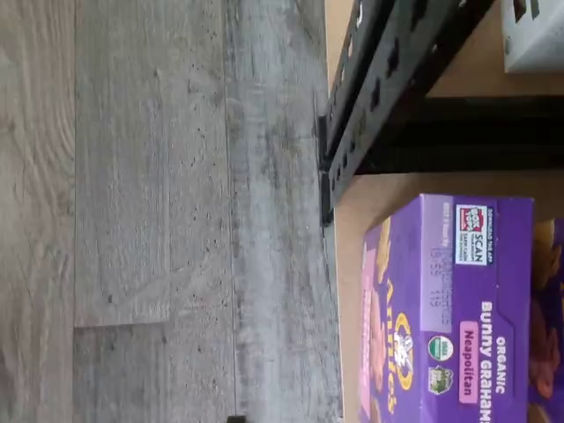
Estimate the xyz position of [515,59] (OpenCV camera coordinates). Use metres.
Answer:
(0.179, -0.127, 0.422)

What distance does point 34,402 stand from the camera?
468 mm

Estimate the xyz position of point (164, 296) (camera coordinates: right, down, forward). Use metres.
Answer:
(-0.114, 0.069, 0.485)

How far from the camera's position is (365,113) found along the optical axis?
0.26 meters

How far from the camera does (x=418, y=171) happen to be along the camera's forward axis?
0.40m

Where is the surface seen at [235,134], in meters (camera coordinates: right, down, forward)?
(-0.052, -0.083, 0.511)

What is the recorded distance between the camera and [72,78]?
1.683 ft

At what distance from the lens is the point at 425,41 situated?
0.515 feet

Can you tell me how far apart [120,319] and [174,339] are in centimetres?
5.2

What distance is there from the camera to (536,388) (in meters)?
0.31

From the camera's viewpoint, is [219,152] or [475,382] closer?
[475,382]

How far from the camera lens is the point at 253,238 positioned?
19.56 inches

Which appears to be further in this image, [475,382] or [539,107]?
[539,107]

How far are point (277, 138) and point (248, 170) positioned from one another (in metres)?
0.04

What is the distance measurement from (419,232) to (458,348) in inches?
1.95

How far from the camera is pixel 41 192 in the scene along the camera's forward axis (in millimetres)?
497

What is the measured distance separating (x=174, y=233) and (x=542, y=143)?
31.6 cm

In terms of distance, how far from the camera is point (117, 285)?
0.48 meters

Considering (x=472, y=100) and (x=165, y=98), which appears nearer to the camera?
(x=472, y=100)

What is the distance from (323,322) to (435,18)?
0.37 m

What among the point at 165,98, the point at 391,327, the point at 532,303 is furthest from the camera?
the point at 165,98

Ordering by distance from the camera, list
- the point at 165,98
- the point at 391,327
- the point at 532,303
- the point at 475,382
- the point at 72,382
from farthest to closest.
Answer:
the point at 165,98, the point at 72,382, the point at 532,303, the point at 391,327, the point at 475,382

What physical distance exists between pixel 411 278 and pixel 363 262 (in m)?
0.16
